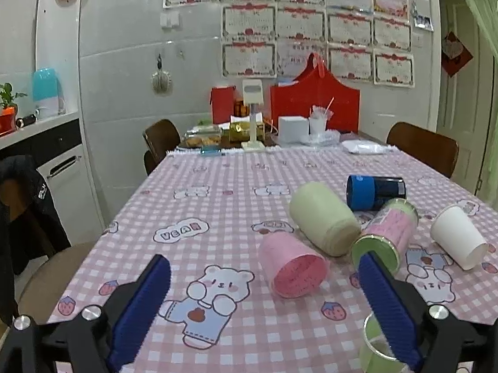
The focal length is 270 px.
Compared with 0.03 m, is the pink cup @ (x=294, y=269) narrower?
[A] No [B] Yes
Answer: A
The white paper cup @ (x=453, y=230) is fixed in place; which horizontal direction should the pink cup @ (x=294, y=269) be shifted to reach it?
[A] right [B] left
Answer: A
